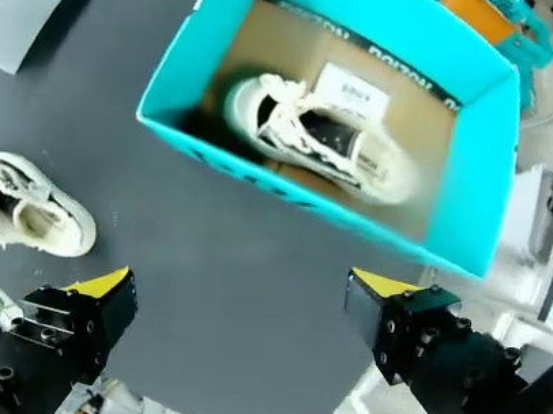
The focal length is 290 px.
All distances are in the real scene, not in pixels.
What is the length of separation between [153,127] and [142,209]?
0.586ft

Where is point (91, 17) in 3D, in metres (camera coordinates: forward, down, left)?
(0.340, -0.323, 0.313)

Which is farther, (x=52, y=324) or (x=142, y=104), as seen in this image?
(x=142, y=104)

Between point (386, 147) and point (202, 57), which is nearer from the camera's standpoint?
point (202, 57)

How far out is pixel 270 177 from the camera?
0.23 metres

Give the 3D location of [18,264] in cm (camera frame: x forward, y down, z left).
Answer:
(33.5, 11.6, 42.7)

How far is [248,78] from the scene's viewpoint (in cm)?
37.2

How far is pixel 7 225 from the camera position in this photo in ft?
0.88

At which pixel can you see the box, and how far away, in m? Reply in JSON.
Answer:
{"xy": [215, 56], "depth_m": 0.331}

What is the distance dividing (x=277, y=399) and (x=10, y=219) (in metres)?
0.49

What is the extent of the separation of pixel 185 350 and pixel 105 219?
0.22 m

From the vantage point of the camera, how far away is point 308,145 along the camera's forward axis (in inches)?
11.46

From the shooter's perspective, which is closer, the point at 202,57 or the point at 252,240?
the point at 202,57

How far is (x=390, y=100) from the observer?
0.40 m

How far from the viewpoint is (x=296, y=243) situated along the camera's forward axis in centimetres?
38.8

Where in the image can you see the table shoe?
[32,206]

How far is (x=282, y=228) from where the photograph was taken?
15.18 inches

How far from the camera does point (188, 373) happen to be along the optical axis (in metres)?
0.38

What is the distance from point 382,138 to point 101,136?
0.38 metres
